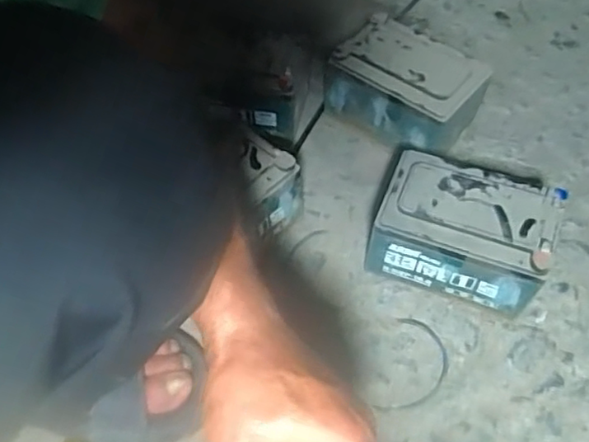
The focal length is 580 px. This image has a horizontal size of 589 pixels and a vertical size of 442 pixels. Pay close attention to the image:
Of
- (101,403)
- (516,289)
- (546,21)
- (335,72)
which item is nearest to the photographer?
(101,403)

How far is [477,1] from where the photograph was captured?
35.54 inches

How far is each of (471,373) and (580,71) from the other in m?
0.440

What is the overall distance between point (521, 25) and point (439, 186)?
415 millimetres

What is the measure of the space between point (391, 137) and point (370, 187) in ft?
0.212

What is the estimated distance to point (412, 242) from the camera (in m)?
0.540

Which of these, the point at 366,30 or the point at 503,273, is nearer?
the point at 503,273

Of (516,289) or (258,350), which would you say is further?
(516,289)

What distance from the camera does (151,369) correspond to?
1.699ft

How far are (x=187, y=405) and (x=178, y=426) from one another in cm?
2.0

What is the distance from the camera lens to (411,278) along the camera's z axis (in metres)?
0.588

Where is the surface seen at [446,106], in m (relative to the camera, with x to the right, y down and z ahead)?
(0.154, -0.116, 0.624)

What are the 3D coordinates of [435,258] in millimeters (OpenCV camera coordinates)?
(126, 34, 546)

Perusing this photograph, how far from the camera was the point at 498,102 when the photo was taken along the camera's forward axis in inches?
29.44

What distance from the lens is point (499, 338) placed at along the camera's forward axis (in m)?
0.578

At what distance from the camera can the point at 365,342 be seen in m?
0.569

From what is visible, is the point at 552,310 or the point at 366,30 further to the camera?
the point at 366,30

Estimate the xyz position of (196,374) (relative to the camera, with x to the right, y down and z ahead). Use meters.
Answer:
(-0.090, 0.142, 0.529)

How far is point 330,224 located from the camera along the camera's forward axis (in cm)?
65.0

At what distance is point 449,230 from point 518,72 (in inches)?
13.53

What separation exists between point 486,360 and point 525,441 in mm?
75

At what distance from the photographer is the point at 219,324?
0.301 meters

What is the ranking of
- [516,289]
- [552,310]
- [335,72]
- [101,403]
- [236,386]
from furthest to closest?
1. [335,72]
2. [552,310]
3. [516,289]
4. [101,403]
5. [236,386]
